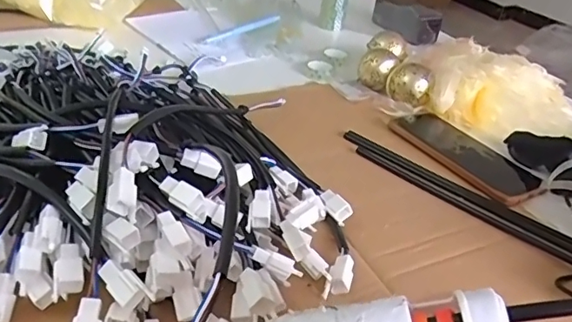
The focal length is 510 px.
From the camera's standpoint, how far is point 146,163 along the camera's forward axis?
1.207ft

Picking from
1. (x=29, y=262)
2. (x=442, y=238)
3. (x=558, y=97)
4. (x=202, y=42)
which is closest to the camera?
(x=29, y=262)

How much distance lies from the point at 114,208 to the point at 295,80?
447 mm

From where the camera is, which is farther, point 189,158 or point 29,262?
point 189,158

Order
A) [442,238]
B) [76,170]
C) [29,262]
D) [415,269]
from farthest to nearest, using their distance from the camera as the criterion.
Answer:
[442,238]
[415,269]
[76,170]
[29,262]

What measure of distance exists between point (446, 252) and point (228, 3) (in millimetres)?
715

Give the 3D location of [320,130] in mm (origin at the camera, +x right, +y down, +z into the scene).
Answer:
(39, -35, 582)

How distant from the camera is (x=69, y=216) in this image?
336 millimetres

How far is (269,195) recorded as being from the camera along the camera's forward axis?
1.296 ft

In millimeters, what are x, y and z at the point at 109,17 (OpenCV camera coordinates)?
(-266, -216, 764)

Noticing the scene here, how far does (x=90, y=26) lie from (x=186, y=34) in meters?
0.14

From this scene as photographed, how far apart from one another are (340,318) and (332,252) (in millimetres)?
211

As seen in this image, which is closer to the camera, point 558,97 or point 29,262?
point 29,262

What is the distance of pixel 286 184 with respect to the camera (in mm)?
467

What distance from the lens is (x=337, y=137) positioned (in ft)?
1.87

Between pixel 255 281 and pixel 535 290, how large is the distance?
0.763ft

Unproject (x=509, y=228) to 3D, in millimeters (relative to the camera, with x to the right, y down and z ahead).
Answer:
(200, 60, 452)

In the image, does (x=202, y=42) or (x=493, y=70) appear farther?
(x=202, y=42)

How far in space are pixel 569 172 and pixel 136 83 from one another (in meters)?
0.45

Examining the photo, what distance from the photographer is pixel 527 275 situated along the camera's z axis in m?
0.41

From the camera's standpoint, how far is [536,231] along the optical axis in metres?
0.45

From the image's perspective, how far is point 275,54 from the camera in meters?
0.78

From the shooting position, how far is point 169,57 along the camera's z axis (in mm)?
722
